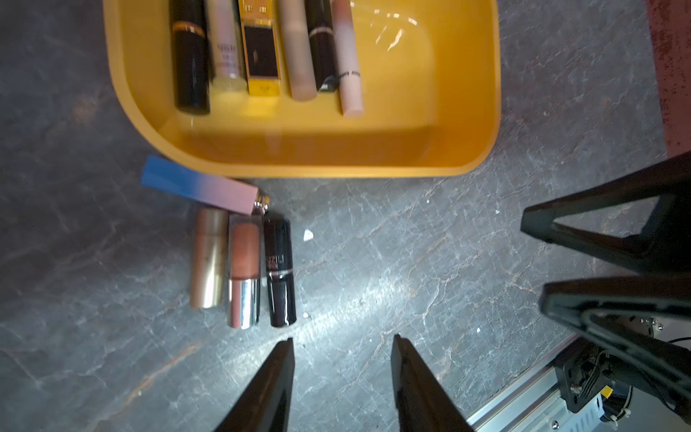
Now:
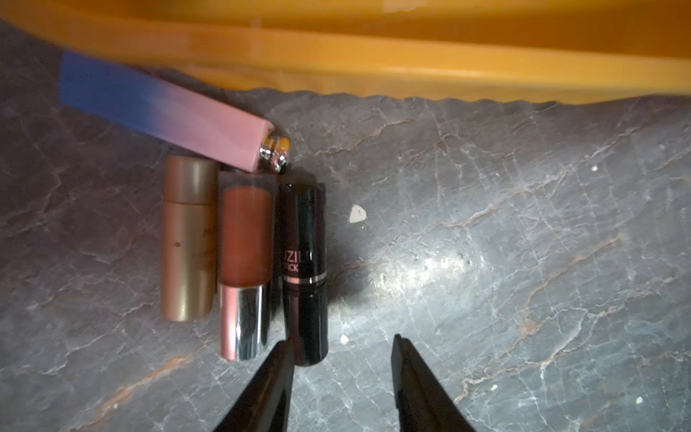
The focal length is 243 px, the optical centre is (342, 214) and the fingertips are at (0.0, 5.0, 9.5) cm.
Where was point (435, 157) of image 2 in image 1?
[347, 200]
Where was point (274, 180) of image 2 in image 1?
[260, 218]
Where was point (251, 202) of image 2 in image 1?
[250, 231]
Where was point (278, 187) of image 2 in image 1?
[263, 222]
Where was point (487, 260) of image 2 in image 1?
[382, 255]
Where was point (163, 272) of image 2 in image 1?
[193, 277]
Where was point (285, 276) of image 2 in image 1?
[269, 272]
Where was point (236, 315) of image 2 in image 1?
[242, 298]
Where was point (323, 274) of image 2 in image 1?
[291, 269]
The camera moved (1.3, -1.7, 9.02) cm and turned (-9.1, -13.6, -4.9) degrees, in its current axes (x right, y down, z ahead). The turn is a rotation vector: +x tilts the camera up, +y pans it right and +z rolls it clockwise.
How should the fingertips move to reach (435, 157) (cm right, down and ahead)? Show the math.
In image 1: (347, 200)
Lens distortion: small
With the camera's turn undone = (347, 200) rotated by (9.1, 13.6, 4.9) degrees = (410, 162)
Disparity in x = 410 − 435 = -25 px
Pixels from centre = 410 − 342 = 68 px
Depth = (focal length × move right − pixels from centre × move ahead) / disparity = (243 × 1.3 − 68 × 9.02) / (-25) = (315.9 − 613.36) / (-25) = -297.46 / (-25) = 11.9 cm
Right of the camera ≈ 4.5 cm
Down from the camera ≈ -2.6 cm
Offset = (right, down, depth) − fingertips = (4.5, -2.6, 11.9) − (0.0, 5.0, 9.5) = (4.5, -7.6, 2.4) cm
Between the fingers? no
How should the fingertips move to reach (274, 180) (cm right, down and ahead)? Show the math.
In image 1: (260, 218)
Lens distortion: small
With the camera's turn undone = (260, 218) rotated by (9.1, 13.6, 4.9) degrees = (322, 175)
Disparity in x = 322 − 274 = 48 px
Pixels from centre = 322 − 342 = -20 px
Depth = (focal length × move right − pixels from centre × move ahead) / disparity = (243 × 1.3 − (-20) × 9.02) / 48 = (315.9 − (-180.4)) / 48 = 496.3 / 48 = 10.3 cm
Right of the camera = (x − centre x) × depth / focal length = (274 − 342) × 10.3 / 243 = -2.9 cm
Down from the camera = (y − centre y) × depth / focal length = (180 − 214) × 10.3 / 243 = -1.4 cm
Offset = (right, down, depth) − fingertips = (-2.9, -1.4, 10.3) − (0.0, 5.0, 9.5) = (-2.9, -6.4, 0.8) cm
Between the fingers? no
